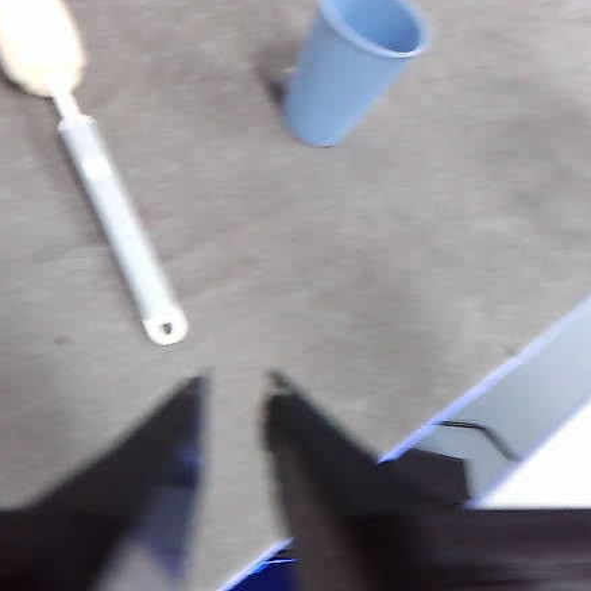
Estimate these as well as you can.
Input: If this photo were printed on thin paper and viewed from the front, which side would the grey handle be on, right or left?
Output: left
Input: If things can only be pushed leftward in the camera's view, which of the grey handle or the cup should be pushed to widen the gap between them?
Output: the grey handle
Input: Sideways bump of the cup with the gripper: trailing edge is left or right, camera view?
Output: left
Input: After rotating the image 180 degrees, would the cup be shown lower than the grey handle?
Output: yes
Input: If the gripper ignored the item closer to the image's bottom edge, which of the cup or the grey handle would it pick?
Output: the cup
